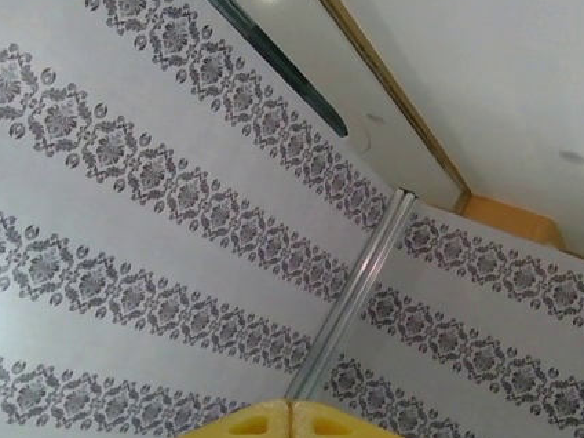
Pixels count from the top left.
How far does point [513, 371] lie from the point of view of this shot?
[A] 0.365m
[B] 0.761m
[B] 0.761m
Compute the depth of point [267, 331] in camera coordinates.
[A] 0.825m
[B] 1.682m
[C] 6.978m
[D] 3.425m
[A] 0.825m
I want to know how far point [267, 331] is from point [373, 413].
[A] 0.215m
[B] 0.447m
[A] 0.215m
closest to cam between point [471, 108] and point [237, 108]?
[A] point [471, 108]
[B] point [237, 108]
[B] point [237, 108]
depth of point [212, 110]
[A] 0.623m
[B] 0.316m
[A] 0.623m
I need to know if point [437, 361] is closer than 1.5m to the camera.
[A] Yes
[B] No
[A] Yes
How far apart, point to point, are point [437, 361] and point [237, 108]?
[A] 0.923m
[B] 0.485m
[B] 0.485m
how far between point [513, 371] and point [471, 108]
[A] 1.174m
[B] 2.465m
[B] 2.465m
